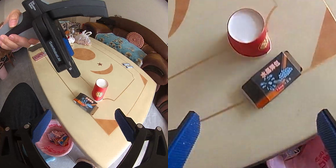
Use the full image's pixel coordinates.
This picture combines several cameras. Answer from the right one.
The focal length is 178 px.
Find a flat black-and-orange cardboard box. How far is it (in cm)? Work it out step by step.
Location: (273, 79)
Edge pixels: (248, 99), (295, 60)
Span in the image = √((295 − 248)² + (99 − 60)²) = 61 px
Real span ≈ 10.5 cm
Distance = focal length × real span ÷ span in the image = 178 × 10.5 ÷ 61 = 30.6 cm
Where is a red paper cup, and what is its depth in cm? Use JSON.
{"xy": [248, 36], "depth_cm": 24.3}
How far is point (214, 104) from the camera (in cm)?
31.5
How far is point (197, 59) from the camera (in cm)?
32.5
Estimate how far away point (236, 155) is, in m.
0.303
